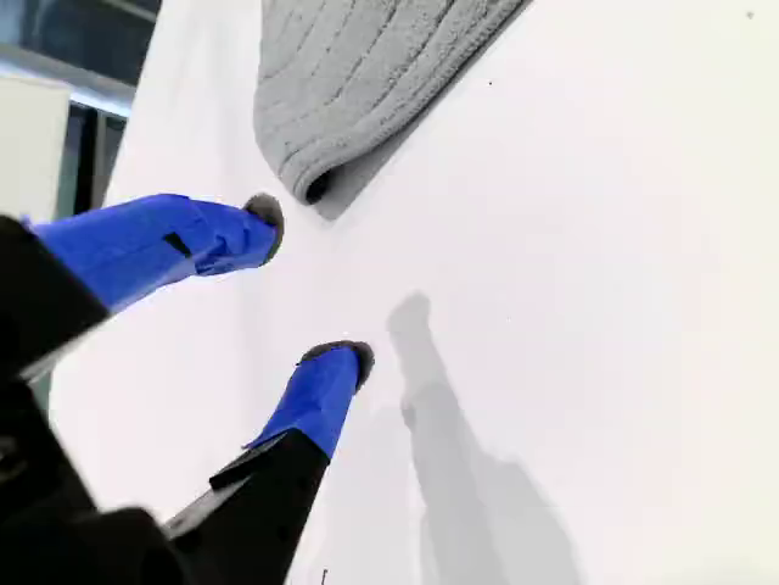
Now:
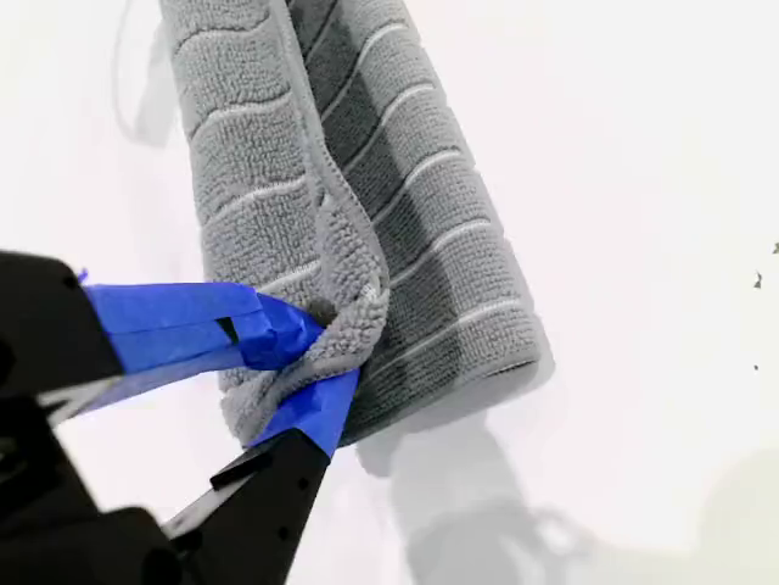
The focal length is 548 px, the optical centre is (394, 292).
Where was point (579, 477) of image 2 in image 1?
[541, 240]
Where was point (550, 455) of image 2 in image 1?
[508, 225]
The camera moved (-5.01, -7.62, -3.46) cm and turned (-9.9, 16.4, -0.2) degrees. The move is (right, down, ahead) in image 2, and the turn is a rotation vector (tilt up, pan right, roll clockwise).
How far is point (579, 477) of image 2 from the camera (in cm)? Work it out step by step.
In image 1: (541, 240)
Lens distortion: small
Corrected for the turn = (541, 240) rotated by (9.9, -16.4, 0.2) degrees = (383, 145)
Shift in y = 145 - 477 = -332 px
Pixels from centre = 145 - 292 = -147 px
Depth = (focal length × move down - pixels from centre × move ahead) / shift = (548 × (-7.62) - (-147) × (-3.46)) / (-332) = (-4175.76 - 508.62) / (-332) = -4684.38 / (-332) = 14.1 cm
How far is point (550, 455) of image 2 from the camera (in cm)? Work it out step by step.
In image 1: (508, 225)
Lens distortion: small
Corrected for the turn = (508, 225) rotated by (9.9, -16.4, 0.2) degrees = (351, 127)
Shift in y = 127 - 455 = -328 px
Pixels from centre = 127 - 292 = -165 px
Depth = (focal length × move down - pixels from centre × move ahead) / shift = (548 × (-7.62) - (-165) × (-3.46)) / (-328) = (-4175.76 - 570.9) / (-328) = -4746.66 / (-328) = 14.5 cm
